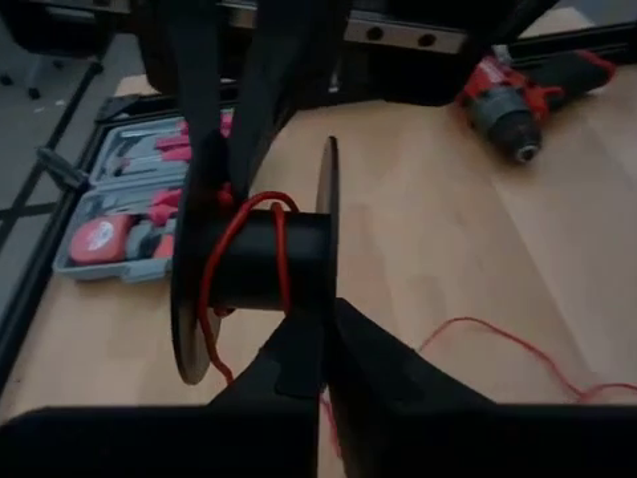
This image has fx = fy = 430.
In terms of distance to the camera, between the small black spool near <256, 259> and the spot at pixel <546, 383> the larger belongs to the spot at pixel <546, 383>.
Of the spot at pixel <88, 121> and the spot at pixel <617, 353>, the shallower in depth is the spot at pixel <617, 353>.
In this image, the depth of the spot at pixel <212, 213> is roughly one hundred sixteen millimetres.
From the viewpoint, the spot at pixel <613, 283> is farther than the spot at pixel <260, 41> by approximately two hundred forty millimetres.
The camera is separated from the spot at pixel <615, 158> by four hundred seventy millimetres.
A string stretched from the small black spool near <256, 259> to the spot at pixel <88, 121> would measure two thousand four hundred ninety-nine millimetres.
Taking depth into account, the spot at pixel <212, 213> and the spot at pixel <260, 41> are fifty-six millimetres apart.
